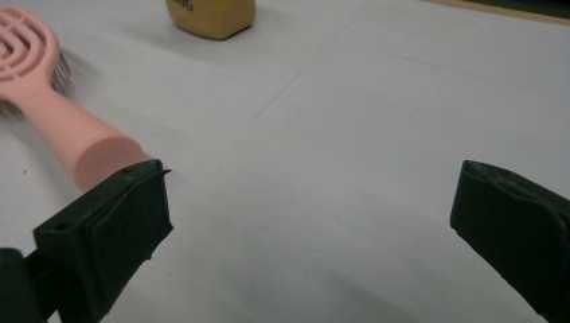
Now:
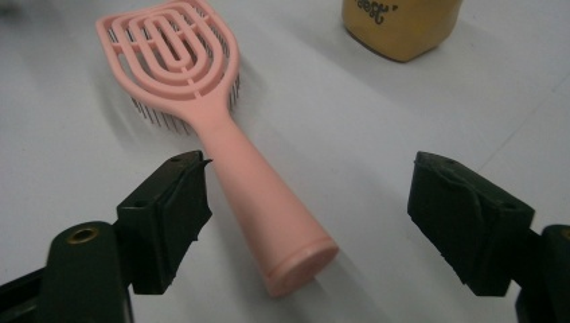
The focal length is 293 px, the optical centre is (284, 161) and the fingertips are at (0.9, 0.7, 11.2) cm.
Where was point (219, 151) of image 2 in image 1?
[34, 109]
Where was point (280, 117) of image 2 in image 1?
[114, 92]
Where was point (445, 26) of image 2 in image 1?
[245, 5]
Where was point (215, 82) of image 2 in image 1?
[34, 65]
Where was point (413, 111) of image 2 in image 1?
[230, 68]
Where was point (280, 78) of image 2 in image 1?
[115, 67]
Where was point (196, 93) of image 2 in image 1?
[15, 75]
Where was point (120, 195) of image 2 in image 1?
out of view
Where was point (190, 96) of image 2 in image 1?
[8, 78]
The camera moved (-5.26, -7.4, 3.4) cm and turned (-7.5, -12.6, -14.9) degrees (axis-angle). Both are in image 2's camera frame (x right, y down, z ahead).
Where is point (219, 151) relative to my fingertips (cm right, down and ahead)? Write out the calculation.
Match in image 1: (34, 109)
Lens distortion: small
Without the rotation = (34, 109) rotated by (7.5, 12.6, 14.9) degrees = (144, 29)
Parallax in y = 29 - 151 = -122 px
Pixels from centre = 29 - 161 = -132 px
Depth = (focal length × move down - pixels from centre × move ahead) / parallax = (293 × (-7.4) - (-132) × 3.4) / (-122) = (-2168.2 - (-448.8)) / (-122) = -1719.4 / (-122) = 14.1 cm
Right of the camera = (x - centre x) × depth / focal length = (219 - 284) × 14.1 / 293 = -3.1 cm
Down from the camera = (y - centre y) × depth / focal length = (151 - 161) × 14.1 / 293 = -0.5 cm
From the fingertips = (right, down, depth) - fingertips = (-3.1, -0.5, 14.1) - (0.9, 0.7, 11.2) = (-4.0, -1.2, 2.9) cm
Between the fingers? no
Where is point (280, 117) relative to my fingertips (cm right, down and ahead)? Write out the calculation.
Match in image 1: (114, 92)
Lens distortion: small
Without the rotation = (114, 92) rotated by (7.5, 12.6, 14.9) degrees = (212, 26)
Parallax in y = 26 - 117 = -91 px
Pixels from centre = 26 - 161 = -135 px
Depth = (focal length × move down - pixels from centre × move ahead) / parallax = (293 × (-7.4) - (-135) × 3.4) / (-91) = (-2168.2 - (-459)) / (-91) = -1709.2 / (-91) = 18.8 cm
Right of the camera = (x - centre x) × depth / focal length = (280 - 284) × 18.8 / 293 = -0.3 cm
Down from the camera = (y - centre y) × depth / focal length = (117 - 161) × 18.8 / 293 = -2.8 cm
From the fingertips = (right, down, depth) - fingertips = (-0.3, -2.8, 18.8) - (0.9, 0.7, 11.2) = (-1.2, -3.5, 7.6) cm
Between the fingers? no
